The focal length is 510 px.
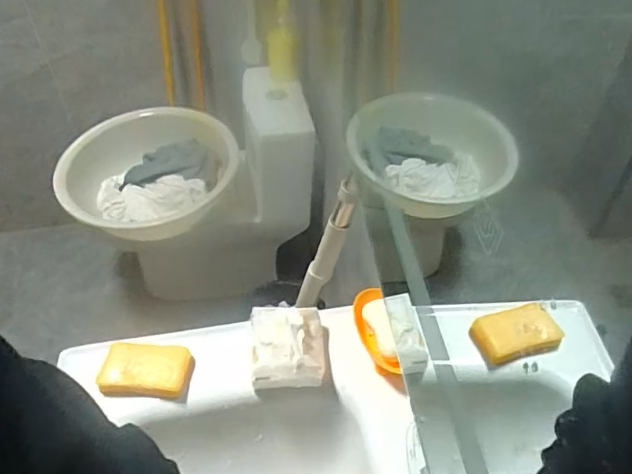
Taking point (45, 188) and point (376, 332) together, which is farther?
point (45, 188)

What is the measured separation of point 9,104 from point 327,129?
0.99 meters

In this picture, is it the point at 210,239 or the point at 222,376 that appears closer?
the point at 222,376

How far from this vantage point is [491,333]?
0.68m

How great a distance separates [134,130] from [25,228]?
0.79 m

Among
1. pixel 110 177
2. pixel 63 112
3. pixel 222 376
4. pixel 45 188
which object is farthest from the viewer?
pixel 45 188

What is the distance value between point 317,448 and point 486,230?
4.133 feet

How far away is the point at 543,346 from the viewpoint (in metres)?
0.66

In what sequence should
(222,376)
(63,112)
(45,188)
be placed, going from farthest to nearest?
1. (45,188)
2. (63,112)
3. (222,376)

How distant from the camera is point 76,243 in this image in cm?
181.8

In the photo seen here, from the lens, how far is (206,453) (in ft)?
2.18

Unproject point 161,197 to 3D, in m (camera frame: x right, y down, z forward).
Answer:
(-0.407, -0.104, 1.331)

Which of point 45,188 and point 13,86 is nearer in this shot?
point 13,86

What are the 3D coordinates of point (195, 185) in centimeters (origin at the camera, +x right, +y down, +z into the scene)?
(-32.0, -13.6, 133.7)

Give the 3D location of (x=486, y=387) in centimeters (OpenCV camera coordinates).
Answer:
(22.3, 19.7, 66.1)

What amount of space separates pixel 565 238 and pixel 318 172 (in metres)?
1.00

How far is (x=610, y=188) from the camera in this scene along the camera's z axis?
6.006 ft

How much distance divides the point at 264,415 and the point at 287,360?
0.10 meters

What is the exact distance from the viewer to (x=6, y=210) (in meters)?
1.87

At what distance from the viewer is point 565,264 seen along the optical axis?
1.85 m

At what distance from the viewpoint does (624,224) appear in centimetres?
179.6

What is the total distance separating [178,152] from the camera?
148.3cm

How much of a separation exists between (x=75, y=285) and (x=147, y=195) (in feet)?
2.07
